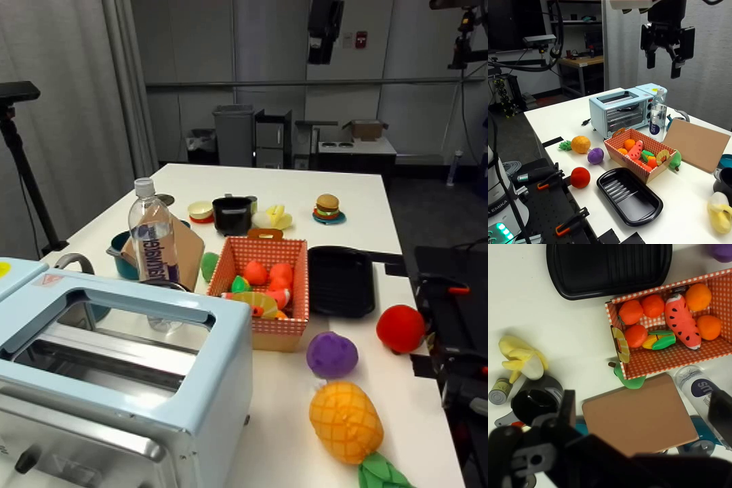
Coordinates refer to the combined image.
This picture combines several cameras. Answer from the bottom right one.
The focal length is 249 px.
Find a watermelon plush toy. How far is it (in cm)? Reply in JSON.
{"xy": [682, 322], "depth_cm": 54.9}
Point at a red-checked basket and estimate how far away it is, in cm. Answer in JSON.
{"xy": [673, 358], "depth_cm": 56.9}
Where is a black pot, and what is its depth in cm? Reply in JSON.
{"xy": [537, 397], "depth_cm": 65.6}
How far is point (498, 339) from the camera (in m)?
0.60
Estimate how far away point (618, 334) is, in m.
0.49
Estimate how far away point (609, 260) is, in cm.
53.1
